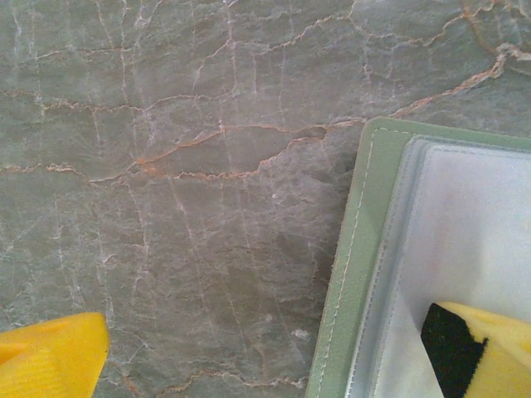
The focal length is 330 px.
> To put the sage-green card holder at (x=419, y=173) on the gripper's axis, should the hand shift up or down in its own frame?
up
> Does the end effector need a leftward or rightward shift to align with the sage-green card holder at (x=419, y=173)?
right
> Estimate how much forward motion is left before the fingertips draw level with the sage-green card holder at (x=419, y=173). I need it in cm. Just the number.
1.9
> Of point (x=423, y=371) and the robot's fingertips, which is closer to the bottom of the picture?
point (x=423, y=371)
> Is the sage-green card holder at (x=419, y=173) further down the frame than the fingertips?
no
